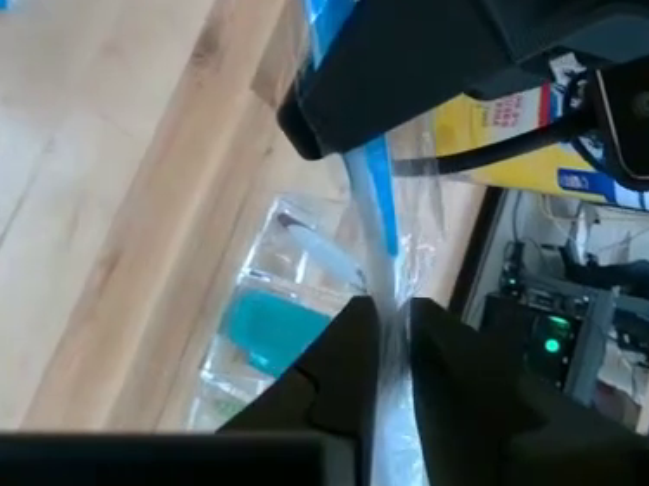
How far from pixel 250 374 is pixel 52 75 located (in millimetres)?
198

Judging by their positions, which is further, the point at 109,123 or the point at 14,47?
the point at 109,123

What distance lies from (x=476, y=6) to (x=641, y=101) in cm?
8.0

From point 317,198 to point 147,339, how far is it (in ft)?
0.49

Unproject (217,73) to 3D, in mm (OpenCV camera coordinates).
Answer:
(-59, -93, 307)

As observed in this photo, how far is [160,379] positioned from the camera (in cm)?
32.1

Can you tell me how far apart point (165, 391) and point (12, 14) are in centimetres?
20.6

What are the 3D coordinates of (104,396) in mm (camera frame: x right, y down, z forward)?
(-113, 79, 295)

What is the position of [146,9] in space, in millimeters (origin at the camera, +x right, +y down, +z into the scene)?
(-85, -112, 267)

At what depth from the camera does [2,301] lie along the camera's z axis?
0.24 metres

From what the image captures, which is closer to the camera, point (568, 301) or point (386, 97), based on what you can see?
point (386, 97)

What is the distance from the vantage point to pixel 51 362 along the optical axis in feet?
0.88

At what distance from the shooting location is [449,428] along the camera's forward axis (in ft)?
0.26

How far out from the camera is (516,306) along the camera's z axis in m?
2.99

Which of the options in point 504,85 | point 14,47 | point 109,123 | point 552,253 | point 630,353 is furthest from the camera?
point 552,253

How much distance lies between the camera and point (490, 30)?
0.09 m

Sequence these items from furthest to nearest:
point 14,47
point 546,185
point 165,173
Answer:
point 546,185, point 165,173, point 14,47

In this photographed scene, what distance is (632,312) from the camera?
2996 millimetres

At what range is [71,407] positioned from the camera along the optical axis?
0.924ft

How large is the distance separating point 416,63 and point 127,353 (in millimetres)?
254

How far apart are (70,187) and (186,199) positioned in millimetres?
66

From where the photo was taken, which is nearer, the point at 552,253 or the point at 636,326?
the point at 636,326

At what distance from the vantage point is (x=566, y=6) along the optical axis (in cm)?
9.6
